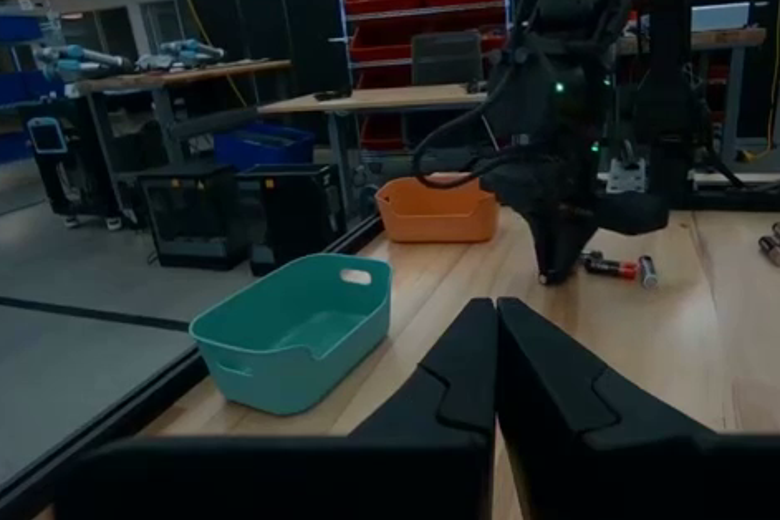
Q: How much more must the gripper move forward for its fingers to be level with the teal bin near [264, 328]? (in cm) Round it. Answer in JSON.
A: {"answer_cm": 30}
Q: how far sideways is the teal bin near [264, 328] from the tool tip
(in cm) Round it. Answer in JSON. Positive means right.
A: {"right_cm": -16}
